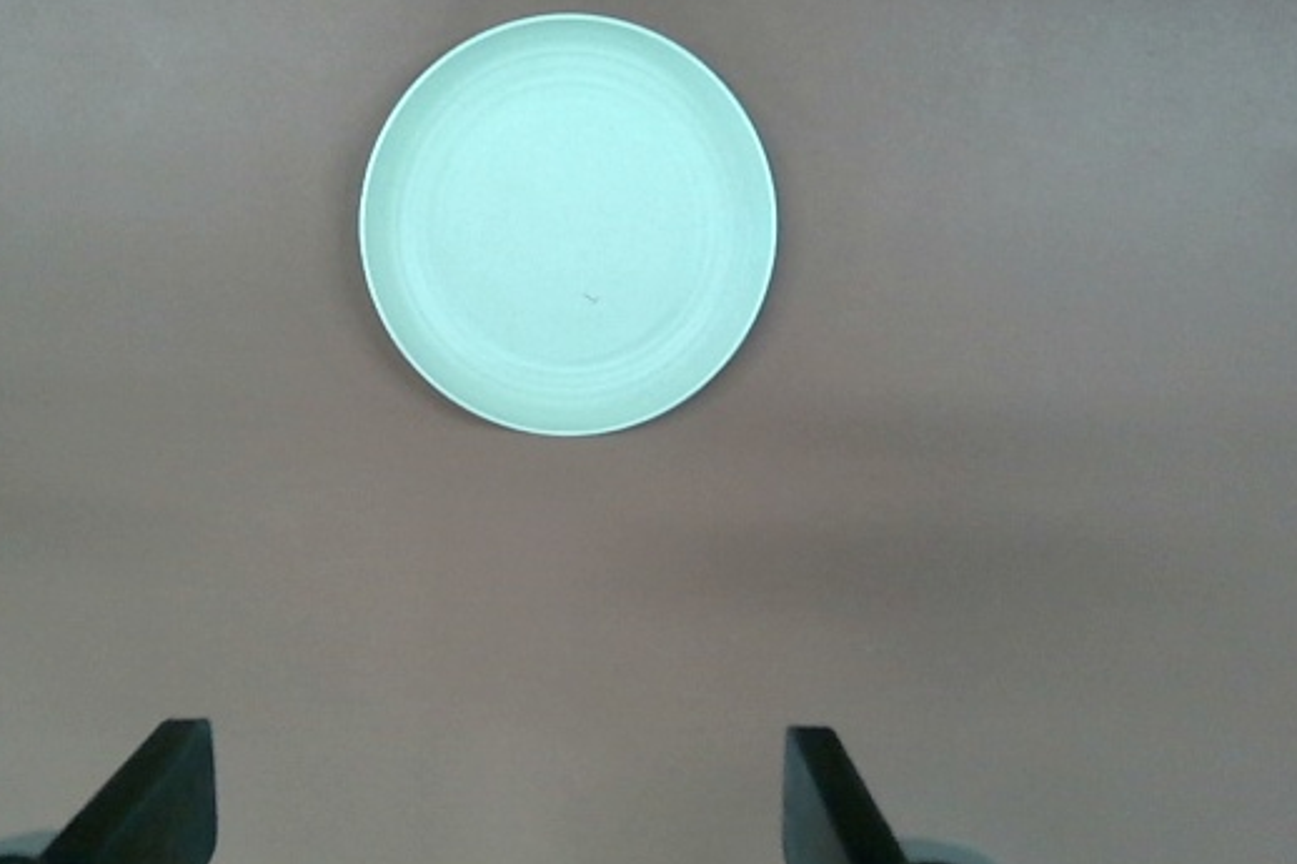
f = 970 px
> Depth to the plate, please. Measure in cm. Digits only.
54.0
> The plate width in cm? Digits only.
22.6
